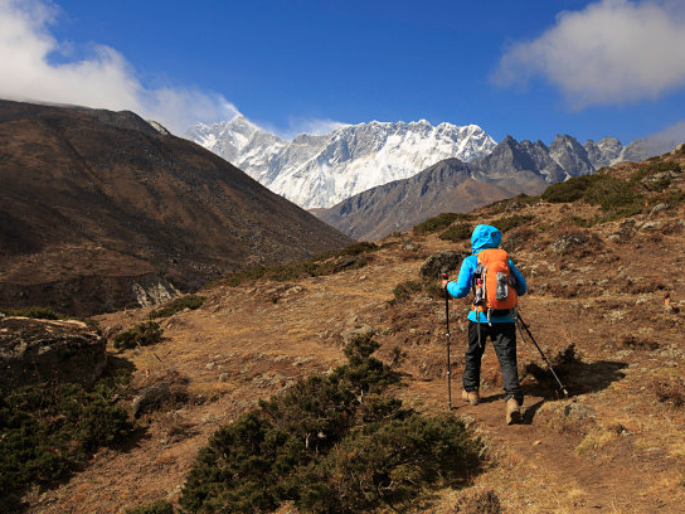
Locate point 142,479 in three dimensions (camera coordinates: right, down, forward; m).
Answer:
(-3.51, 3.92, 7.05)

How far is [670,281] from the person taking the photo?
437 inches

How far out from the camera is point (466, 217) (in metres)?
32.4

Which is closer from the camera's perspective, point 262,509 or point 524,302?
point 262,509

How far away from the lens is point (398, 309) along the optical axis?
1362 centimetres

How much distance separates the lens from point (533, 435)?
5.59 metres

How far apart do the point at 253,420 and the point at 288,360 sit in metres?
4.80

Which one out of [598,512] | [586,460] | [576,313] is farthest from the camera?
[576,313]

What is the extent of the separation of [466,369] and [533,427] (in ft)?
4.80

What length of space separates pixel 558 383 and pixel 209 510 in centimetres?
595

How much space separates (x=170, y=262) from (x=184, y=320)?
5665 centimetres

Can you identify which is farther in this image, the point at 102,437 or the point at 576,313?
the point at 576,313

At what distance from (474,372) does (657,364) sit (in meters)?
3.56

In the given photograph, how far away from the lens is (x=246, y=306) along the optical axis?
20725 mm

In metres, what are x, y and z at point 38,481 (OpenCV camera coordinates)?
(-5.31, 3.94, 7.08)

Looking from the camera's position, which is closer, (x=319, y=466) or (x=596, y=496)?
(x=596, y=496)

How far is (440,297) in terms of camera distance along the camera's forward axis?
13897 mm

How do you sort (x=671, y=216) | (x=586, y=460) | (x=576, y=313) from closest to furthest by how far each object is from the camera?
(x=586, y=460) < (x=576, y=313) < (x=671, y=216)

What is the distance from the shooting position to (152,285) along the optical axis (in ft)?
166

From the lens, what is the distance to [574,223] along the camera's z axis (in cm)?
2131

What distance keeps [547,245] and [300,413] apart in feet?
52.0

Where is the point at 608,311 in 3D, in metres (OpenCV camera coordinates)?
(7.24, 1.49, 10.26)

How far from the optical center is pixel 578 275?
14143mm
